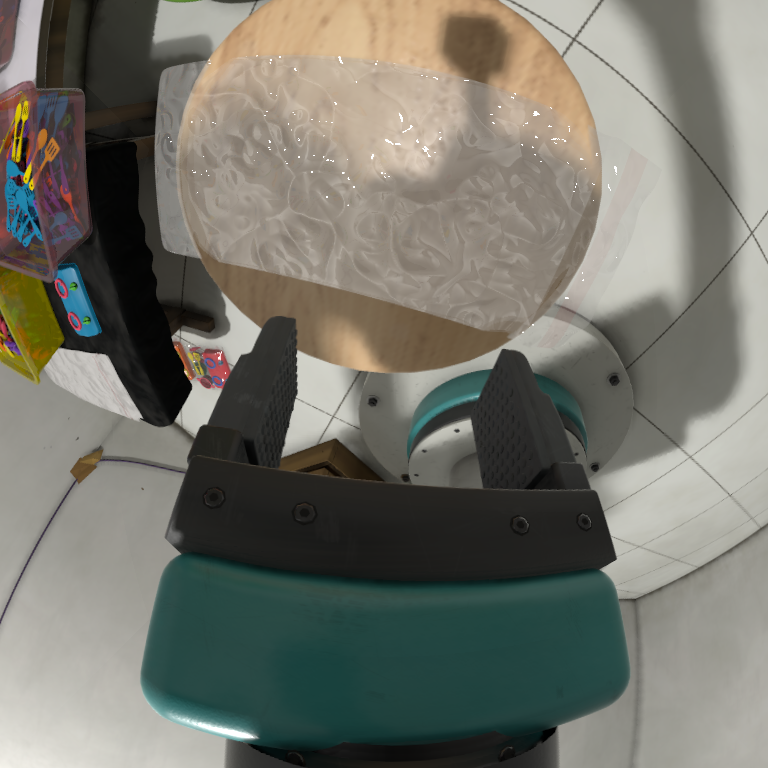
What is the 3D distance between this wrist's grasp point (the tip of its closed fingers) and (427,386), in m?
0.46

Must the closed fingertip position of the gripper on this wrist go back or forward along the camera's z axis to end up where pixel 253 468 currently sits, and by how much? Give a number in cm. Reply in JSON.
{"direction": "back", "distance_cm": 6.7}

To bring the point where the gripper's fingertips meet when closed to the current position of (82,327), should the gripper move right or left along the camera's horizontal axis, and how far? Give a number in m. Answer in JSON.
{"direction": "left", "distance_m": 0.411}

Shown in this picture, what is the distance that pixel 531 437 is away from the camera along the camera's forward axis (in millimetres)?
93

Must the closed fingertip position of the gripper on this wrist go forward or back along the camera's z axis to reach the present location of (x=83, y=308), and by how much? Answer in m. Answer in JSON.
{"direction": "forward", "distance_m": 0.193}

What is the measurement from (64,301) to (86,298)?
0.154ft

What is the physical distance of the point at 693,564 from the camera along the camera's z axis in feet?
3.41

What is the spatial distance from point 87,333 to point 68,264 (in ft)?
0.33

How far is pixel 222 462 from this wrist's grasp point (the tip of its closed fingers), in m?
0.08

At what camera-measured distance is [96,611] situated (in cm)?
52.9

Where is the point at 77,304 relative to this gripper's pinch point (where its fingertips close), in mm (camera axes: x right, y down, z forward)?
(-400, -98, 186)

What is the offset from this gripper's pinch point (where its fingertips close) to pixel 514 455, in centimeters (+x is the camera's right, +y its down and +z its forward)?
(3.7, 2.7, -3.1)

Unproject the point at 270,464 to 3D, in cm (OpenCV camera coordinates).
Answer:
(-3.3, 2.4, 9.6)

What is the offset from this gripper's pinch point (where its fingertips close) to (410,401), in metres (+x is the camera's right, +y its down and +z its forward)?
(0.043, 0.036, 0.482)

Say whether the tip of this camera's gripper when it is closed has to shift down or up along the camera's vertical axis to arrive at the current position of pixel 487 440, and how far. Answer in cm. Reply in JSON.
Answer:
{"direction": "down", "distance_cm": 2.6}

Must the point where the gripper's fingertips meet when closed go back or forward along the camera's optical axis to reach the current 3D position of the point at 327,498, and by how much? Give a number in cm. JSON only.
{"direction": "back", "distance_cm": 6.8}

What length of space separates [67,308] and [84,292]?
0.05 meters

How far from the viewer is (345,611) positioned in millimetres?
47

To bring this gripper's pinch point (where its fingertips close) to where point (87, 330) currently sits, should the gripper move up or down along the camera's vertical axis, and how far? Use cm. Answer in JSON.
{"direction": "up", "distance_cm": 6.7}

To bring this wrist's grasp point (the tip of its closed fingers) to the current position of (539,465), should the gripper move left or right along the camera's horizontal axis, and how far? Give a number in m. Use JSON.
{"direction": "right", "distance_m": 0.039}
